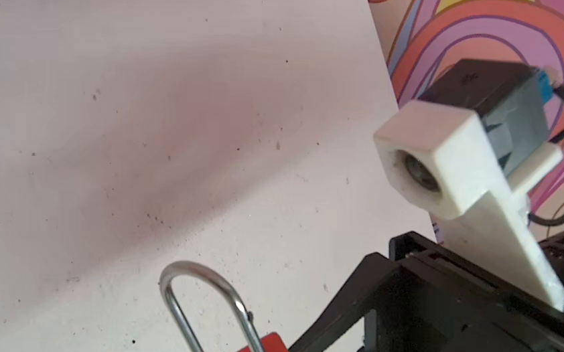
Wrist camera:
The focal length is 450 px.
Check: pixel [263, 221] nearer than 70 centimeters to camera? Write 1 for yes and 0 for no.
1

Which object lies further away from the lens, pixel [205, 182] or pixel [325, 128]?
It's pixel [325, 128].

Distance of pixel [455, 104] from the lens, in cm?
About 15.5 centimeters.

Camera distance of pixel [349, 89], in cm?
It's about 55.7 centimeters away.

